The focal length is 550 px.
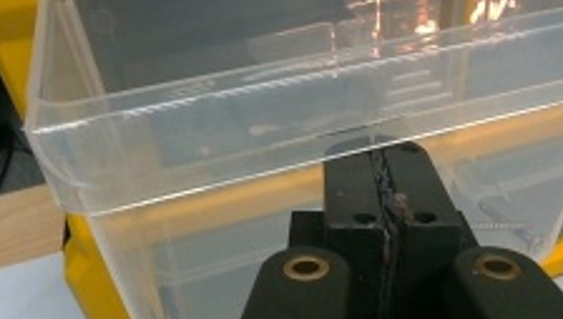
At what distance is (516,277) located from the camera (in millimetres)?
71

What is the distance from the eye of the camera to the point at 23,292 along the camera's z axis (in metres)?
0.32

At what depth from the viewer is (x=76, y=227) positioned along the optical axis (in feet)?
0.57

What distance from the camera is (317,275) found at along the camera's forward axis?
0.07 metres

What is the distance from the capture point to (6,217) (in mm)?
391

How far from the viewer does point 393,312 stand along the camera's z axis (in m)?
0.08

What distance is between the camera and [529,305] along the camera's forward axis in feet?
0.21

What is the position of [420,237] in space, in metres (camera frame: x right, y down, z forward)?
(0.021, 0.011, 0.079)

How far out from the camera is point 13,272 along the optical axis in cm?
32.5

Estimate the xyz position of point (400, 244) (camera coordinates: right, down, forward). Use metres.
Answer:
(0.018, 0.013, 0.081)

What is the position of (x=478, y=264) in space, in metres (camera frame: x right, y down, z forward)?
(0.027, 0.015, 0.074)

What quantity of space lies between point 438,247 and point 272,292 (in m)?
0.03

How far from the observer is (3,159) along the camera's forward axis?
135.0 centimetres
